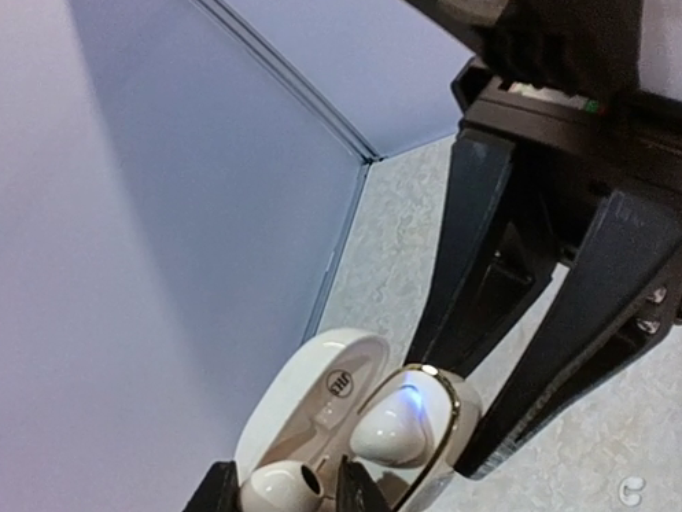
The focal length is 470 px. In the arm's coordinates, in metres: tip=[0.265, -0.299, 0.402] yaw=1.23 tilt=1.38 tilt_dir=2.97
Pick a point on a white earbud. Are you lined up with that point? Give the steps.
White earbud: pixel (281, 494)
Spot straight below the gripper: (287, 483)
Gap right in the picture ~ 0.003 m
Gap up in the picture ~ -0.005 m
Picture right, in the arm's axes = (cos(yaw), sin(yaw)) = (cos(1.23), sin(1.23)) = (0.334, 0.942)
Picture up, in the arm's axes = (-sin(yaw), cos(yaw)) = (-0.942, 0.334)
Move = gap right * picture right + gap up * picture up = 0.003 * (0.334, 0.942) + (-0.005) * (-0.942, 0.334) = (0.006, 0.001) m
New position = tip + move = (0.265, -0.299) + (0.006, 0.001) = (0.271, -0.298) m
Distance to move = sqrt(0.006**2 + 0.001**2) = 0.006 m
Lined up (within 0.02 m)? 0.006 < 0.02, so yes
